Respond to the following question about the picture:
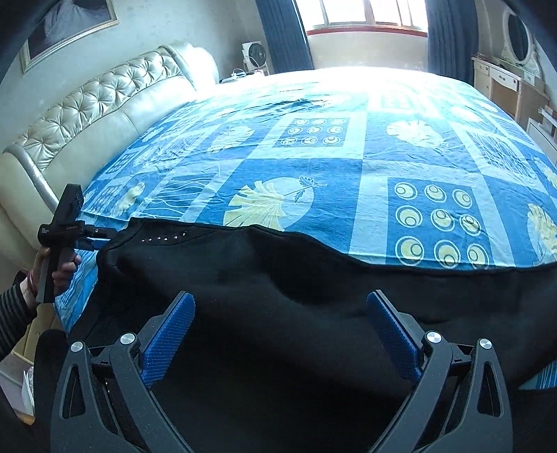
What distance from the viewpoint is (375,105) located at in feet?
1.515

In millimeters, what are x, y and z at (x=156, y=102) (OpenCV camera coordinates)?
(-792, -831, 980)

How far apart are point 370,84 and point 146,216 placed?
868mm

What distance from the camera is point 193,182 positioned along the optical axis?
1.280ft

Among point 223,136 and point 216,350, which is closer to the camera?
point 216,350

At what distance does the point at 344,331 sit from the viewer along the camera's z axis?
0.146 meters

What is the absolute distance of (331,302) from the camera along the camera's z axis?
17.2 centimetres

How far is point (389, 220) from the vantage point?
0.731 feet

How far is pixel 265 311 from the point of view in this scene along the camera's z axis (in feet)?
0.506

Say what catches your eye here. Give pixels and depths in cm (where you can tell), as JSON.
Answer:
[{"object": "blue leaf-print sheet", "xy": [376, 195], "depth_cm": 25.2}, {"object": "headboard", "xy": [101, 105]}, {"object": "pants", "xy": [265, 279], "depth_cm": 18.4}, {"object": "bed", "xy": [348, 164], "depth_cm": 30.8}]

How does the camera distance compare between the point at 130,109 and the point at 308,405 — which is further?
the point at 130,109

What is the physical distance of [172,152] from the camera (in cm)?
56.6

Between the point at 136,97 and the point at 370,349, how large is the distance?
1.515 meters

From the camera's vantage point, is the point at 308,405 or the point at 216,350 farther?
the point at 216,350

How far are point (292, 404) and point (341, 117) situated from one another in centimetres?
53.4

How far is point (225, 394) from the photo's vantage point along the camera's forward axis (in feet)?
0.447

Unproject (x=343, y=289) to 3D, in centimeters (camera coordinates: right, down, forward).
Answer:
(5.4, 4.8, 17.8)

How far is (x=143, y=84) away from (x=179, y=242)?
4.518 feet
